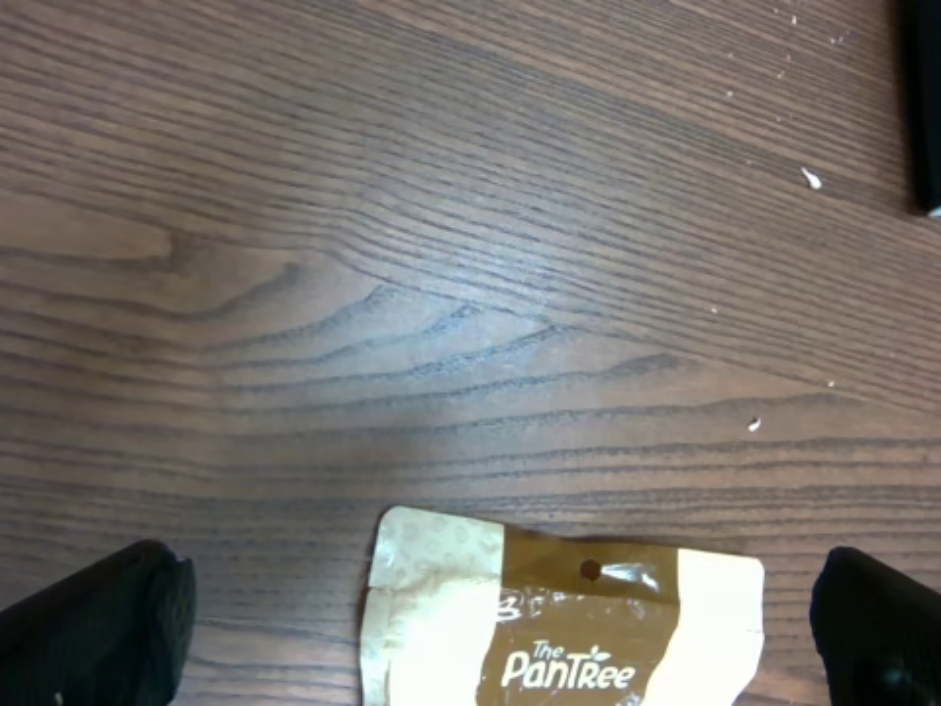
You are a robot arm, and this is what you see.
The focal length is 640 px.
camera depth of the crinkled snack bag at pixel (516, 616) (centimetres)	21.7
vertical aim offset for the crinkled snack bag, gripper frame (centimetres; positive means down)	10.3
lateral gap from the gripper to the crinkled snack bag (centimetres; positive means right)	1.0
